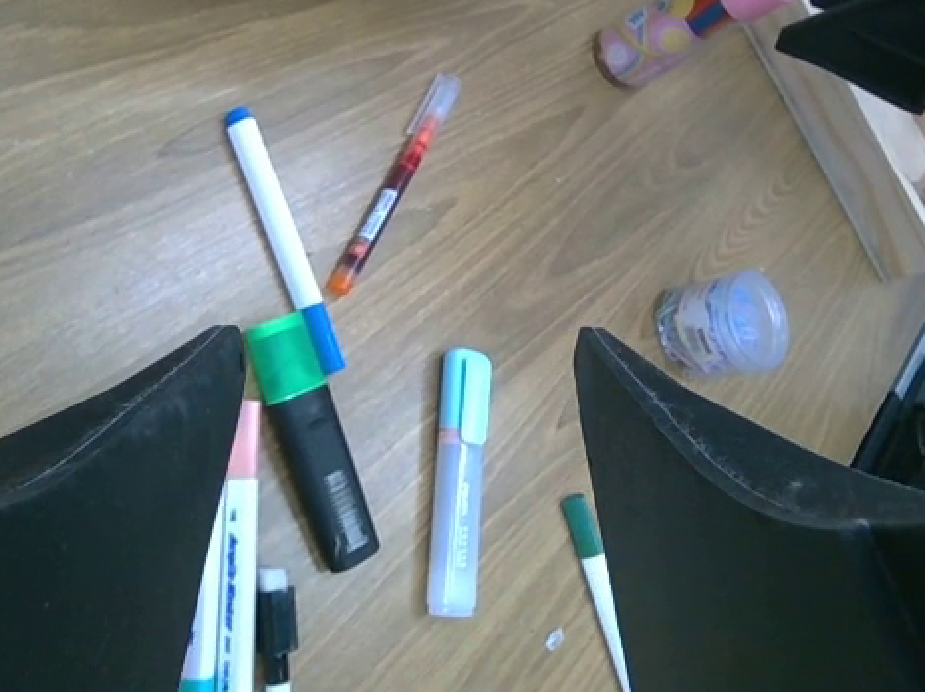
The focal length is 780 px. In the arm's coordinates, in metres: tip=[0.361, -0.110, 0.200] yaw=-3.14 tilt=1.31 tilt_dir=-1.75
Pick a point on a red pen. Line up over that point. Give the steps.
Red pen: at (441, 96)
Where the gripper would land: (149, 445)
Gap right in the picture ≈ 0.124 m
Gap up in the picture ≈ 0.191 m
Picture right, in the arm's axes = (cos(yaw), sin(yaw)) = (cos(-3.14), sin(-3.14)) = (-1.000, -0.002)
Picture up, in the arm's axes = (-sin(yaw), cos(yaw)) = (0.002, -1.000)
Move = gap right × picture right + gap up × picture up = 0.124 × (-1.000, -0.002) + 0.191 × (0.002, -1.000) = (-0.124, -0.191) m
New position = tip + move = (0.361, -0.110) + (-0.124, -0.191) = (0.237, -0.301) m
Distance to move = √((-0.124)² + (-0.191)²) = 0.228 m
Already lined up (within 0.02 m)? 0.228 ≥ 0.02, so no
